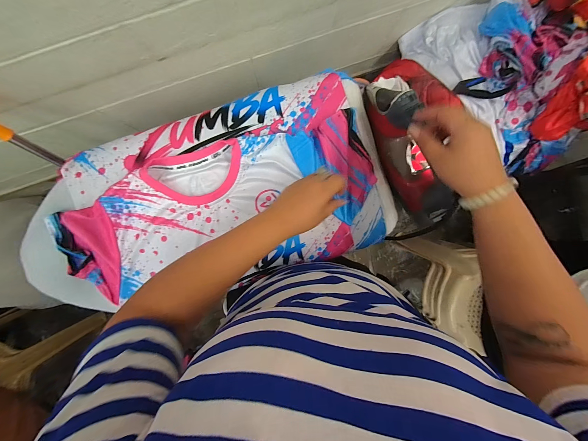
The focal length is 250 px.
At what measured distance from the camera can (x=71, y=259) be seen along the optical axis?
0.47 metres

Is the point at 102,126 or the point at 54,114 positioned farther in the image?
the point at 102,126

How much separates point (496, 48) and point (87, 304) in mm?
1222

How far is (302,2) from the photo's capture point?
49.3 centimetres

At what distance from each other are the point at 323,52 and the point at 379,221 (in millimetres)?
525

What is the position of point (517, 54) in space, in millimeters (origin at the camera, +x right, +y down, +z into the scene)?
(522, -388, 583)

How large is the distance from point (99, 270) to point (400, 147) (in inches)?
24.11

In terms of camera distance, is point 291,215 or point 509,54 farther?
point 509,54

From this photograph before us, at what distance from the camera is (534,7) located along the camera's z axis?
592 millimetres

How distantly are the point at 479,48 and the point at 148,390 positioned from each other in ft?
3.13

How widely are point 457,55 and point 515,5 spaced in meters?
0.14

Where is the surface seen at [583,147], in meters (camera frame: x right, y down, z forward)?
(1.128, -0.284, 0.974)

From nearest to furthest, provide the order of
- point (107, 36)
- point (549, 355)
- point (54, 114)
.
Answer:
point (549, 355) → point (107, 36) → point (54, 114)

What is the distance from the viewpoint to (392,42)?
2.495 feet

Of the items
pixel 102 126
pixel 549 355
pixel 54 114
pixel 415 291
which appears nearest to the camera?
pixel 549 355

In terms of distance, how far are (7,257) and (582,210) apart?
2382 millimetres

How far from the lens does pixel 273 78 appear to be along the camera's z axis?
0.72 m

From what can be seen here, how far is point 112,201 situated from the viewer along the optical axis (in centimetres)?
44.6

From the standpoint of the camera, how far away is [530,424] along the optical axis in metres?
0.16

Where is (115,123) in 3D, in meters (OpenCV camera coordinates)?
(-0.499, -0.271, 0.697)

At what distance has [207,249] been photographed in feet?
1.09

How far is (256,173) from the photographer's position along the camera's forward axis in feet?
1.52

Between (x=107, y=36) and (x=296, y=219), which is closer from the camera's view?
(x=296, y=219)
